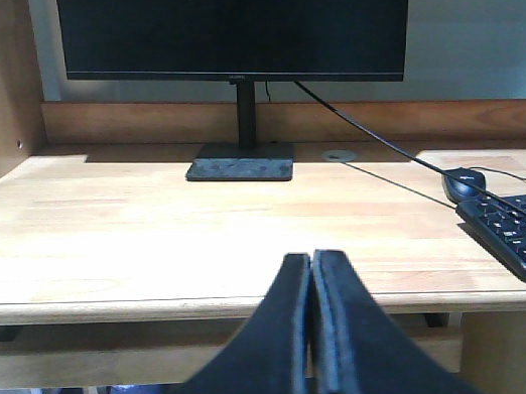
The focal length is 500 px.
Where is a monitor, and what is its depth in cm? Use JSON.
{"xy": [234, 8], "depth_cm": 78.8}
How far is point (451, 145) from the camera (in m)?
1.002
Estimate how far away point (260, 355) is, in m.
0.072
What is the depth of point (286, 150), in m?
0.941
